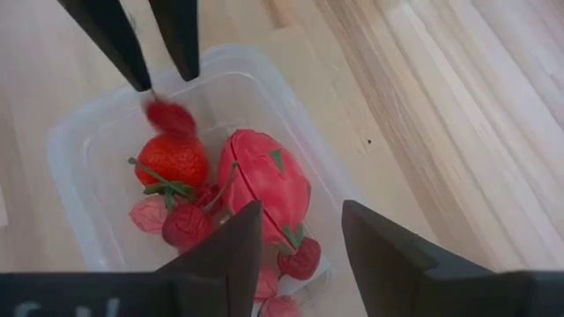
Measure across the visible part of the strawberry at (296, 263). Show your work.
True size ≈ 2.5 cm
Opposite edges: (282, 272), (320, 249)
Size in the image = √((320 − 282)² + (272 − 249)²) = 44 px
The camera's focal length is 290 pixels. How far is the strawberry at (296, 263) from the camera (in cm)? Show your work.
Distance from the camera = focal length × true size / size in the image = 290 × 2.5 / 44 = 16.5 cm
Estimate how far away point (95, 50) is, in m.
0.209
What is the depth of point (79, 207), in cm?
16.3
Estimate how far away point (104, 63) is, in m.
0.207
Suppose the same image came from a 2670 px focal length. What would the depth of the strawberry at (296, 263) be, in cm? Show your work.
Distance from the camera = focal length × true size / size in the image = 2670 × 2.5 / 44 = 151.7 cm
